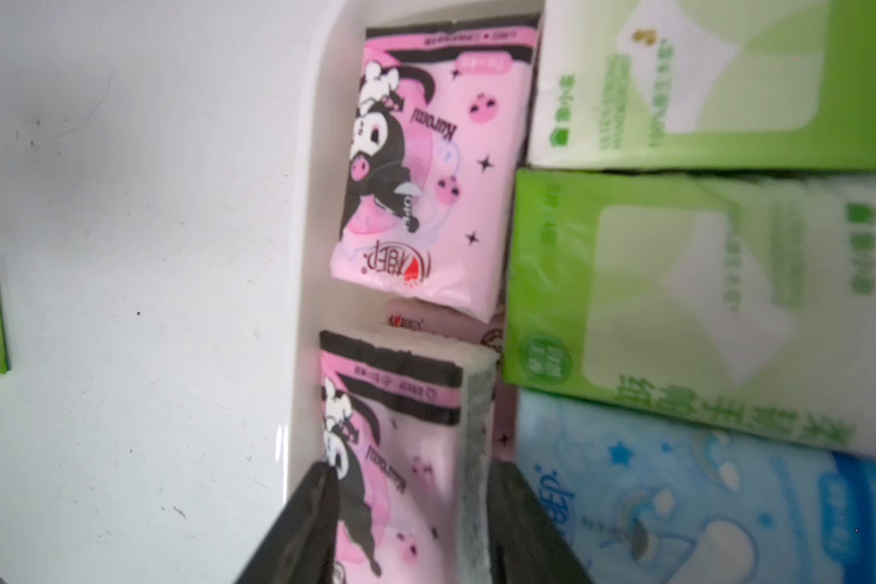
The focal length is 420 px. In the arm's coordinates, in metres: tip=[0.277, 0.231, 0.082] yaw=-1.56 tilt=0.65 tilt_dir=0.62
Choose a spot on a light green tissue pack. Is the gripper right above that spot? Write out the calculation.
Light green tissue pack: pixel (710, 299)
Where the gripper would land: (413, 474)
Error right in the image ≈ 0.062 m
Error up in the image ≈ 0.040 m
Image right, in the arm's axes = (cos(yaw), sin(yaw)) = (cos(-1.56), sin(-1.56)) = (0.011, -1.000)
Image up, in the arm's axes = (-sin(yaw), cos(yaw)) = (1.000, 0.011)
Move = error right × image right + error up × image up = 0.062 × (0.011, -1.000) + 0.040 × (1.000, 0.011) = (0.041, -0.062) m
New position = tip + move = (0.277, 0.231) + (0.041, -0.062) = (0.318, 0.169) m
Distance to move = √(0.041² + (-0.062)²) = 0.074 m
Lined up (within 0.02 m)? 0.074 ≥ 0.02, so no
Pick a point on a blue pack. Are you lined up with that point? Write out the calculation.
Blue pack: pixel (710, 525)
Where the gripper would land: (413, 474)
Error right in the image ≈ 0.062 m
Error up in the image ≈ -0.003 m
Image right, in the arm's axes = (cos(yaw), sin(yaw)) = (cos(-1.56), sin(-1.56)) = (0.011, -1.000)
Image up, in the arm's axes = (-sin(yaw), cos(yaw)) = (1.000, 0.011)
Move = error right × image right + error up × image up = 0.062 × (0.011, -1.000) + (-0.003) × (1.000, 0.011) = (-0.002, -0.062) m
New position = tip + move = (0.277, 0.231) + (-0.002, -0.062) = (0.275, 0.169) m
Distance to move = √((-0.002)² + (-0.062)²) = 0.062 m
Lined up (within 0.02 m)? 0.062 ≥ 0.02, so no
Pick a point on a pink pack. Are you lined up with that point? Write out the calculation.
Pink pack: pixel (444, 79)
Where the gripper would land: (413, 474)
Error right in the image ≈ 0.006 m
Error up in the image ≈ 0.092 m
Image right, in the arm's axes = (cos(yaw), sin(yaw)) = (cos(-1.56), sin(-1.56)) = (0.011, -1.000)
Image up, in the arm's axes = (-sin(yaw), cos(yaw)) = (1.000, 0.011)
Move = error right × image right + error up × image up = 0.006 × (0.011, -1.000) + 0.092 × (1.000, 0.011) = (0.092, -0.005) m
New position = tip + move = (0.277, 0.231) + (0.092, -0.005) = (0.369, 0.226) m
Distance to move = √(0.092² + (-0.005)²) = 0.092 m
Lined up (within 0.02 m)? 0.092 ≥ 0.02, so no
